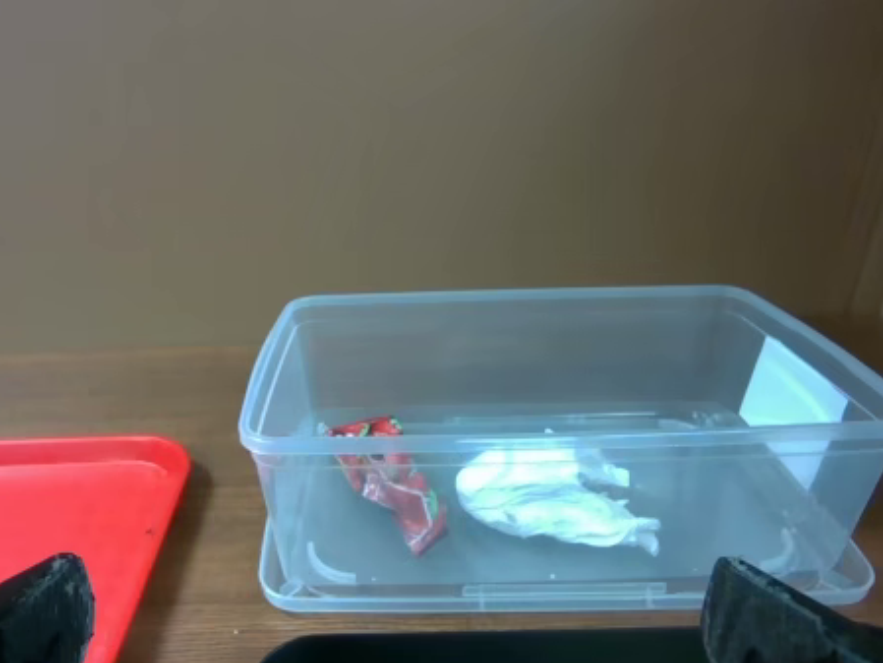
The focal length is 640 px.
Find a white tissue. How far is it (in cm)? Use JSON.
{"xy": [531, 492], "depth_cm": 30.6}
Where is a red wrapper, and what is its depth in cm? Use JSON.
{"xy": [384, 479], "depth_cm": 29.5}
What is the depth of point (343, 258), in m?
0.597
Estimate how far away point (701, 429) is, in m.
0.281
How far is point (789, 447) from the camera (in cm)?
28.6
